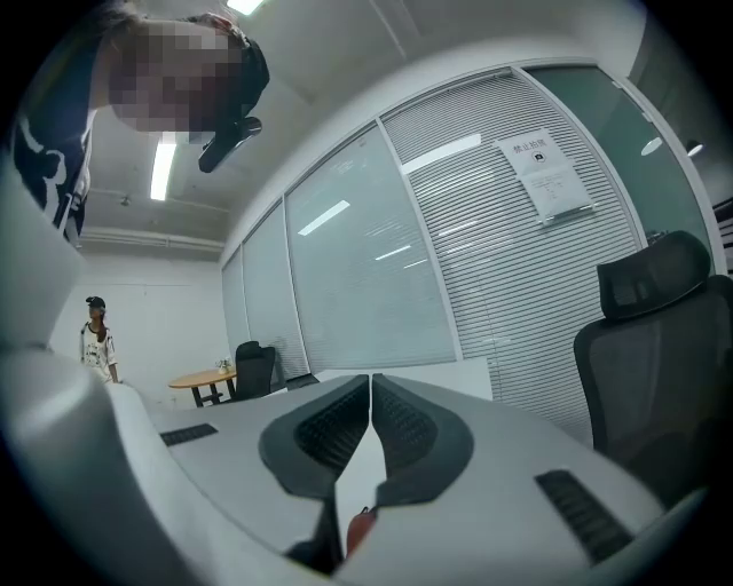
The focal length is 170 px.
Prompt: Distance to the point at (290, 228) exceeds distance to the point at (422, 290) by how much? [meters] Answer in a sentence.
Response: Seen from the camera, the point at (290, 228) lies further off than the point at (422, 290) by about 0.535 m.

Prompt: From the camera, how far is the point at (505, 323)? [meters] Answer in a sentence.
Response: The point at (505, 323) appears at a camera distance of 0.632 m.

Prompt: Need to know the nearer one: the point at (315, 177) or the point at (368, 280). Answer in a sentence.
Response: For the point at (315, 177) versus the point at (368, 280), closer to the camera is the point at (368, 280).

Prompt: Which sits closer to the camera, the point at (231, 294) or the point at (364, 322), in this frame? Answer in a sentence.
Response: Comparing the point at (231, 294) with the point at (364, 322), the nearer to the camera is the point at (364, 322).

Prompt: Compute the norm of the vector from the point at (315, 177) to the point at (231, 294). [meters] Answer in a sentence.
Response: The direct distance between the point at (315, 177) and the point at (231, 294) works out to 2.012 m.

